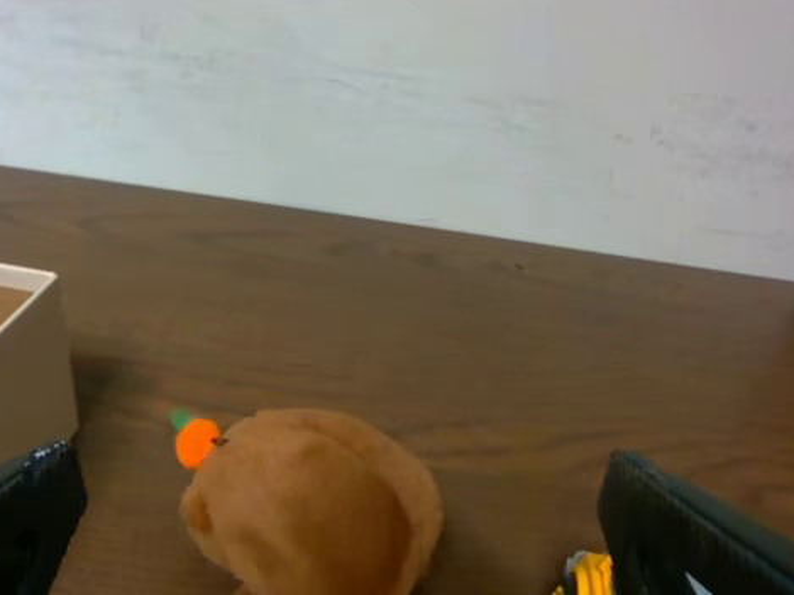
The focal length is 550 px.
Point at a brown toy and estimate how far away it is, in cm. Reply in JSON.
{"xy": [314, 511], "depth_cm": 19.6}
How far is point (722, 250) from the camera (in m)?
0.608
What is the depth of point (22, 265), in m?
0.444
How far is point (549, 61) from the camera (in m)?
0.517
